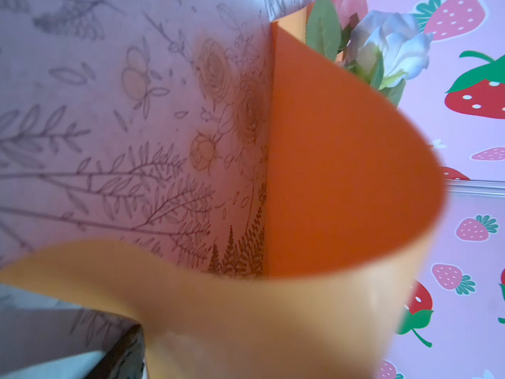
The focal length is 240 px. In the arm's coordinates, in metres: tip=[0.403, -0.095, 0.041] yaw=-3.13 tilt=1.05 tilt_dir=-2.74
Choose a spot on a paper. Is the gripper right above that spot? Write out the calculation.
Paper: at (318, 317)
Going straight down, the gripper lands at: (167, 311)
Gap right in the image ≈ 0.008 m
Gap up in the image ≈ 0.013 m (measured in the arm's xy plane; from this camera angle, the point appears below the landing spot)
Image right, in the arm's axes = (cos(yaw), sin(yaw)) = (cos(-3.13), sin(-3.13)) = (-1.000, -0.012)
Image up, in the arm's axes = (-sin(yaw), cos(yaw)) = (0.012, -1.000)
Move = gap right × image right + gap up × image up = 0.008 × (-1.000, -0.012) + 0.013 × (0.012, -1.000) = (-0.008, -0.013) m
Goal = tip + move = (0.403, -0.095) + (-0.008, -0.013) = (0.395, -0.108) m
Length of the move = √((-0.008)² + (-0.013)²) = 0.015 m
Lined up (within 0.02 m)? 0.015 < 0.02, so yes
